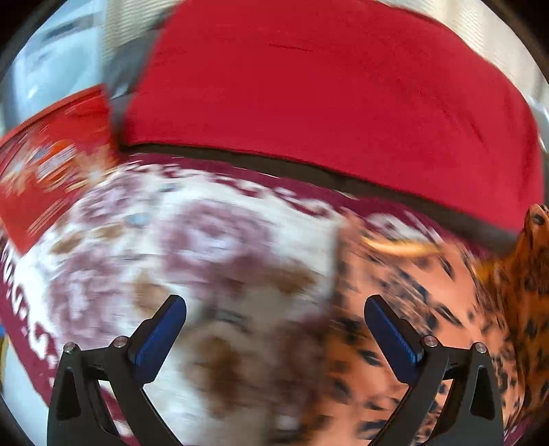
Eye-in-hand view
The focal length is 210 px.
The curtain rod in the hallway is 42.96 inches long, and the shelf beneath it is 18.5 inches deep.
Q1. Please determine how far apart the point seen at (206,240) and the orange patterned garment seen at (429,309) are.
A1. 24 cm.

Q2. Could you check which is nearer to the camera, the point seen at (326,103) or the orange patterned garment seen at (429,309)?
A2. The orange patterned garment.

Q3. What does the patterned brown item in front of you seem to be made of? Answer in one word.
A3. Fabric

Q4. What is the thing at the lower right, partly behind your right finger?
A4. It is a piece of brown fabric with a dark pattern.

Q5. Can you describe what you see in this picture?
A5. Your two dark gripper fingers are above brown patterned fabric lying on a flowered cover, with a big red surface behind it.

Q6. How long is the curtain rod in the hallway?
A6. The curtain rod in the hallway is 42.96 inches long.

